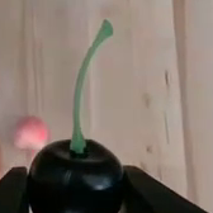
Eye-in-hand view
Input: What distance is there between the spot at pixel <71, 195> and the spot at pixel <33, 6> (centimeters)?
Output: 36.8 cm
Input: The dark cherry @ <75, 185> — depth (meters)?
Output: 0.094 m
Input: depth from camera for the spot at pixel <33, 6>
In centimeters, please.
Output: 43.3 cm
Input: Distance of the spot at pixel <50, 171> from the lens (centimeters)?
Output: 9.6 cm
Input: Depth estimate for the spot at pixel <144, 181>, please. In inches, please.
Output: 3.8 in
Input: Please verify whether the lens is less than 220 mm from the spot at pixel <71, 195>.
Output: yep
